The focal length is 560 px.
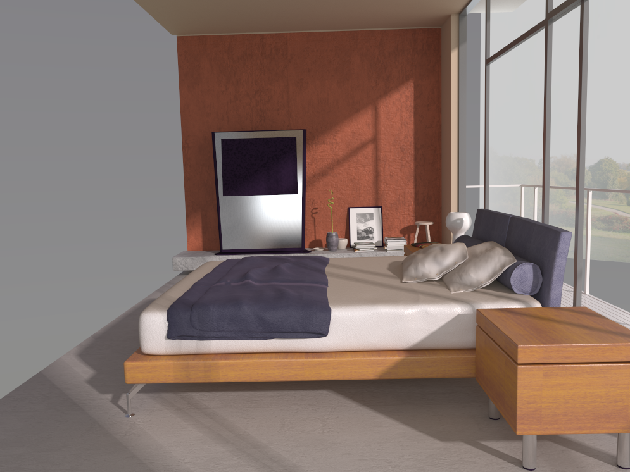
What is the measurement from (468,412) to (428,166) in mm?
4997

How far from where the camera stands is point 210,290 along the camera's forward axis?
135 inches

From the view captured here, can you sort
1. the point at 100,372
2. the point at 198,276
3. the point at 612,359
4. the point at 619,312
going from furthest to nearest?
the point at 619,312
the point at 198,276
the point at 100,372
the point at 612,359

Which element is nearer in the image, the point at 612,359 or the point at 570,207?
the point at 612,359

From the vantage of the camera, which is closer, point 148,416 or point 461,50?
point 148,416

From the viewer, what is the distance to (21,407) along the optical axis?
320cm

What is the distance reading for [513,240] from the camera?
374 cm

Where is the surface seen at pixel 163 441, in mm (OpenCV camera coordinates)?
(-744, 1008, 2746)

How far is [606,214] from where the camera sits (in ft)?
70.1

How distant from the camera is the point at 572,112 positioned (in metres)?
21.8

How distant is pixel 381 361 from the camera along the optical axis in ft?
9.83

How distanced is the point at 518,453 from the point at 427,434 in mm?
424

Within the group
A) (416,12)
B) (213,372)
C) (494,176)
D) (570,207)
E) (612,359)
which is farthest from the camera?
(494,176)

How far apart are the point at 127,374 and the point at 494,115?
2322cm

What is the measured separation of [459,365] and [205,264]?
240 cm

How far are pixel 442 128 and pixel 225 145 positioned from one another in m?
2.86

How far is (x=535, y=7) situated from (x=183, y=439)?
23868 millimetres

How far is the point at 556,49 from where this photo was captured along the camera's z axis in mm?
21922

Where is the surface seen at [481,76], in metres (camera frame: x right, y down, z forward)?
(7.10, -6.79, 23.97)

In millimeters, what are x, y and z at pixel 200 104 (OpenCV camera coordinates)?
(-1536, -1769, 7514)

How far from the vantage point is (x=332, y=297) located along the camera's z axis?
325 cm

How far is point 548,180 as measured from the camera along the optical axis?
4304 mm

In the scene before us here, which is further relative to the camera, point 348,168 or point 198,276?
point 348,168
